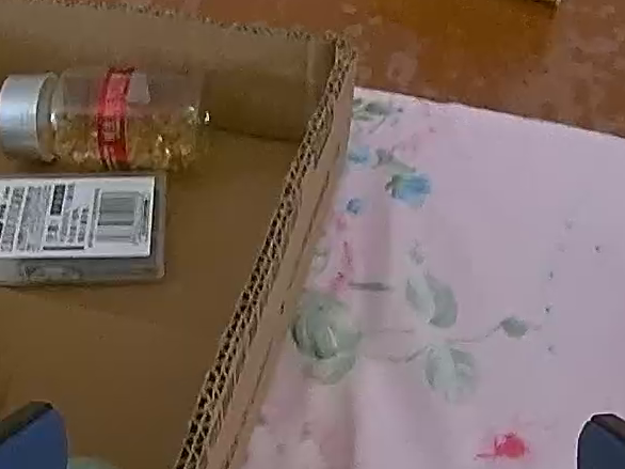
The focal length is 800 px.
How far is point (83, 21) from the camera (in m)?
0.34
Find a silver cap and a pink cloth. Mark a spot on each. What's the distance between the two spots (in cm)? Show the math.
Silver cap: at (22, 103), depth ≈ 31.7 cm
Pink cloth: at (509, 281), depth ≈ 32.7 cm
Difference across the image ≈ 21.9 cm
Depth difference = 32.7 − 31.7 = 1.0 cm
Distance = √(difference across the image² + depth difference²) = √(21.9² + 1.0²) = 21.9 cm
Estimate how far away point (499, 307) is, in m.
0.32
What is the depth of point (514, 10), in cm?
46.6
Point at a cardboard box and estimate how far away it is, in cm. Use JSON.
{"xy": [153, 373], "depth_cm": 27.8}
